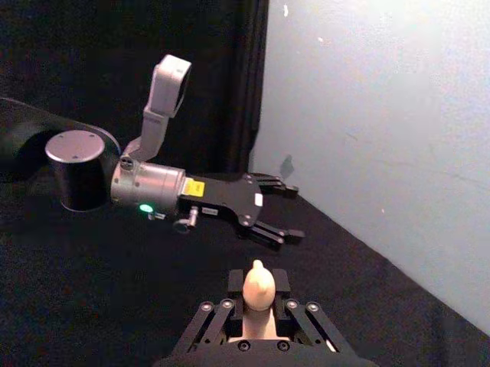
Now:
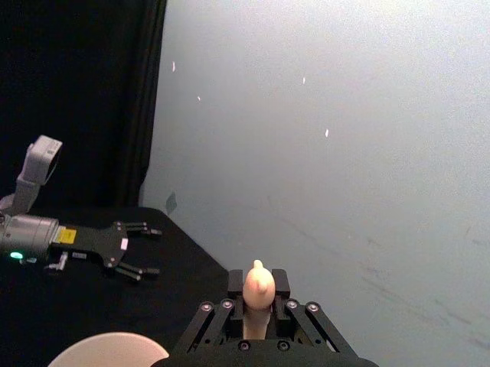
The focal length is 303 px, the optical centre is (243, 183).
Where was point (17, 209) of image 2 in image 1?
[145, 152]
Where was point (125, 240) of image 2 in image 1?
[258, 195]
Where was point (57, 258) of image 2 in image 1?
[186, 213]
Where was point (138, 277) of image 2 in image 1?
[280, 240]
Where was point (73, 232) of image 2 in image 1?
[202, 184]
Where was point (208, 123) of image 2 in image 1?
[334, 66]
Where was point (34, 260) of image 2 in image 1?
[163, 216]
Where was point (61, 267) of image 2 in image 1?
[192, 223]
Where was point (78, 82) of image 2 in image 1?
[187, 44]
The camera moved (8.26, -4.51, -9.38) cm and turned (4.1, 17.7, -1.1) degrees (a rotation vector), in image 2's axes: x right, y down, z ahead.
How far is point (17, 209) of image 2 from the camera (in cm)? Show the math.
Same point in image 1: (145, 152)
Lens distortion: small
With the camera's turn undone = (145, 152) rotated by (-4.1, -17.7, 1.1) degrees = (27, 167)
Shift in y = 167 - 209 = -42 px
Pixels from centre = 167 - 183 = -16 px
Depth = (focal length · move down - pixels from centre · move ahead) / shift = (303 · (-4.51) - (-16) · (-9.38)) / (-42) = (-1366.53 - 150.08) / (-42) = -1516.61 / (-42) = 36.1 cm
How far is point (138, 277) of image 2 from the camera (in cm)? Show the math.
Same point in image 1: (280, 240)
Lens distortion: small
With the camera's turn undone = (280, 240) rotated by (-4.1, -17.7, 1.1) degrees = (184, 264)
Shift in x = 184 - 138 = 46 px
Pixels from centre = 184 - 243 = -59 px
Depth = (focal length · move right - pixels from centre · move ahead) / shift = (303 · 8.26 - (-59) · (-9.38)) / 46 = (2502.78 - 553.42) / 46 = 1949.36 / 46 = 42.4 cm
